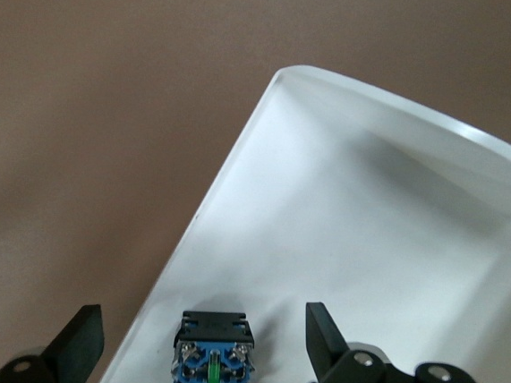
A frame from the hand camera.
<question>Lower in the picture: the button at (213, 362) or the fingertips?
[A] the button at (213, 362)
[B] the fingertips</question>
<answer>[A]</answer>
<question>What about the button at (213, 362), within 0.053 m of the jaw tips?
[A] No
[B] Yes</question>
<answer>[B]</answer>
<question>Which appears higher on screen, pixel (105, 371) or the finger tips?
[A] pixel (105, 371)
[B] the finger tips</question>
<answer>[B]</answer>
